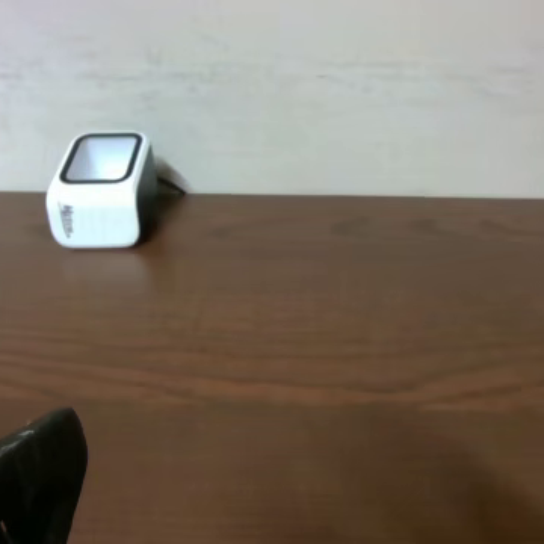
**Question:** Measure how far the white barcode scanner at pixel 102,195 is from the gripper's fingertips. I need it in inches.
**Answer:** 17.4 in.

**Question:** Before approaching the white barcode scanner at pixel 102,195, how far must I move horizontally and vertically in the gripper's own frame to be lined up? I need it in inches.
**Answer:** Left by 8.4 in, down by 2.3 in.

